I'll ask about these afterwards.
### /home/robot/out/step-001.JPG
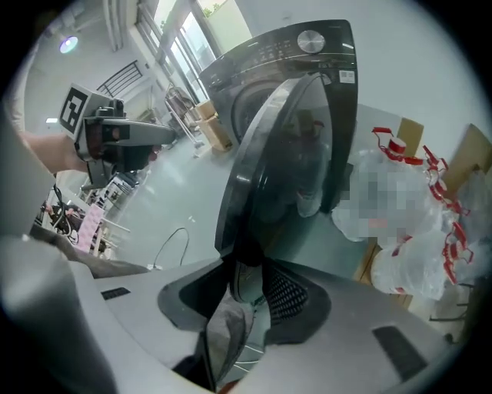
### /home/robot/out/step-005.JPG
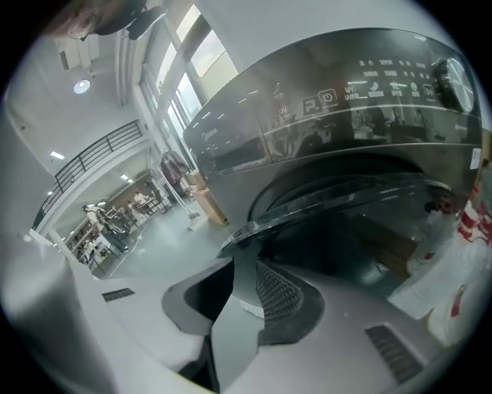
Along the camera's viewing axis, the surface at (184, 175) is 121.3 in out.
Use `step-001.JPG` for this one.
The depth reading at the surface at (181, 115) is 99.7 in.
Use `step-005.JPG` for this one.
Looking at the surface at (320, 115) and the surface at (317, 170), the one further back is the surface at (317, 170).
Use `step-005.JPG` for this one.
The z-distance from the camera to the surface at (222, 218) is 52.8 in.
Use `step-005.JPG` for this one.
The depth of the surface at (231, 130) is 6.4 in.
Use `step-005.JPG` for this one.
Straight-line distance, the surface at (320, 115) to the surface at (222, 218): 52.6 in.
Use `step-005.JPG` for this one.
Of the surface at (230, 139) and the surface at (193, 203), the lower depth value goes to the surface at (230, 139).
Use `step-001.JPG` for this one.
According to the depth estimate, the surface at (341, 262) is 18.3 in from the camera.
